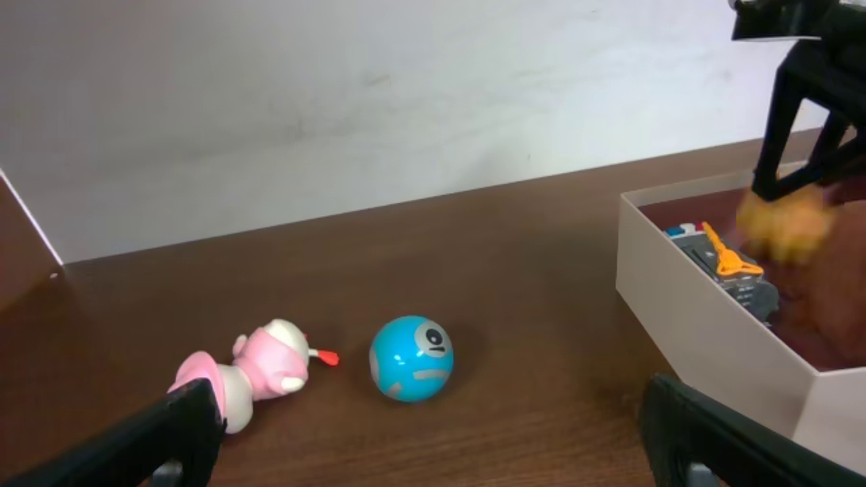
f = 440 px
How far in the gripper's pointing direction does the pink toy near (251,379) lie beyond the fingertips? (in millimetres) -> 172mm
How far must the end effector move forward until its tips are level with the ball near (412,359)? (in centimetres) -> 15.4cm
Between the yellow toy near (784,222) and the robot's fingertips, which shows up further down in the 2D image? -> The robot's fingertips
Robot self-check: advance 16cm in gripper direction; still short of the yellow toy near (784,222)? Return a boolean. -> True
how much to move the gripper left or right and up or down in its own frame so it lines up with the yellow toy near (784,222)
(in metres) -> Right: 0.242m / down: 0.047m
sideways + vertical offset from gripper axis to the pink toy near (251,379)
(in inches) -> Left: 5.3in / down: 6.2in
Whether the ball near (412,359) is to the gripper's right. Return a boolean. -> False
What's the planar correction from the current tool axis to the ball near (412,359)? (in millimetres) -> Left: 14mm / down: 121mm
